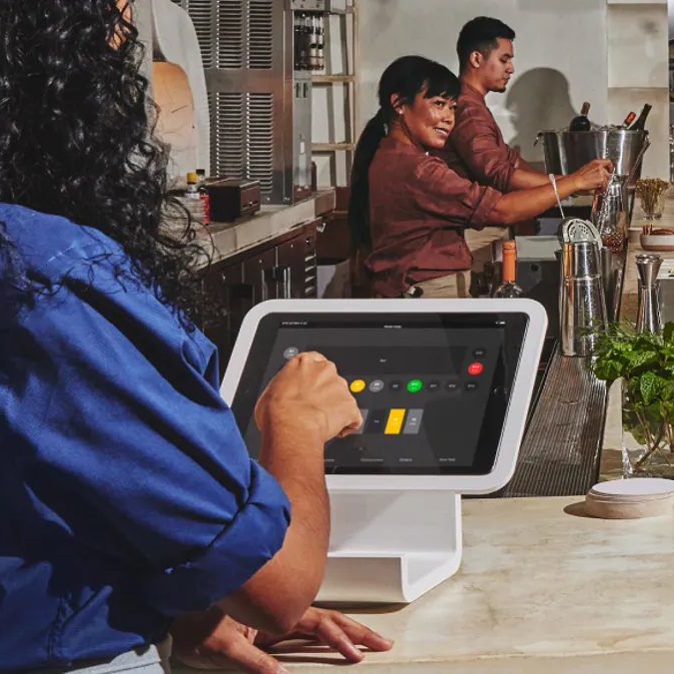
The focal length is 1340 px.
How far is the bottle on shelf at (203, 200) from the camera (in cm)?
459.8
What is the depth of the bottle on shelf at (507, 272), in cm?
282.8
